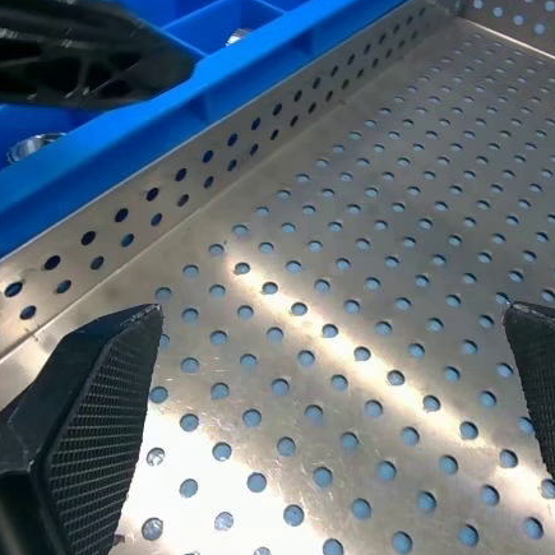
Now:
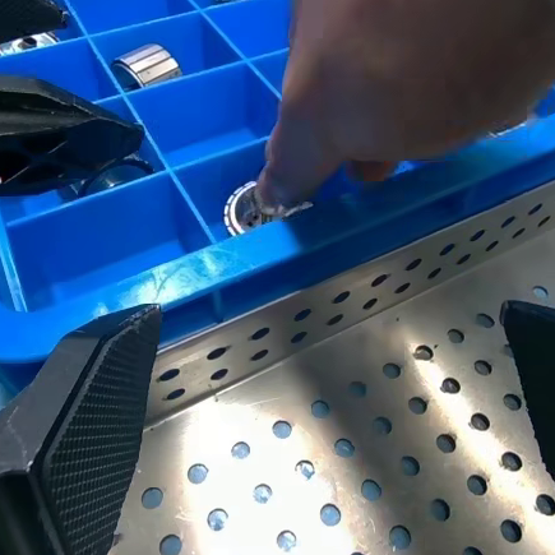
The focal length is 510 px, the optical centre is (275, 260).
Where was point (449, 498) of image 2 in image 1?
[254, 350]
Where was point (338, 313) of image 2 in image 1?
[128, 232]
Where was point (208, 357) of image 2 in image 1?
[7, 295]
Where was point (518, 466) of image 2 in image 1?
[305, 311]
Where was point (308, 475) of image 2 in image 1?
hidden
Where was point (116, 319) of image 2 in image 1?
on the gripper
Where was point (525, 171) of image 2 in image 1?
[252, 76]
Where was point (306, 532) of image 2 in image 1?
hidden
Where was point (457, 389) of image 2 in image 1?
[248, 269]
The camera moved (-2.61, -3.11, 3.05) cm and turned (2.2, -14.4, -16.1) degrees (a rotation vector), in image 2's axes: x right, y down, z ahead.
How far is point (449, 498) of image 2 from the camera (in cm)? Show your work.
Match in image 1: (254, 350)
Lens distortion: small
Without the rotation = (254, 350) rotated by (-2.2, 14.4, 16.1) degrees = (355, 380)
Disparity in y = 380 − 498 = -118 px
Pixels from centre = 380 − 260 = 120 px
Depth = (focal length × move down − pixels from centre × move ahead) / disparity = (510 × (-3.11) − 120 × 3.05) / (-118) = (-1586.1 − 366) / (-118) = -1952.1 / (-118) = 16.5 cm
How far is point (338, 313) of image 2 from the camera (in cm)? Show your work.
Match in image 1: (128, 232)
Lens distortion: small
Without the rotation = (128, 232) rotated by (-2.2, 14.4, 16.1) degrees = (269, 232)
Disparity in y = 232 − 313 = -81 px
Pixels from centre = 232 − 260 = -28 px
Depth = (focal length × move down − pixels from centre × move ahead) / disparity = (510 × (-3.11) − (-28) × 3.05) / (-81) = (-1586.1 − (-85.4)) / (-81) = -1500.7 / (-81) = 18.5 cm
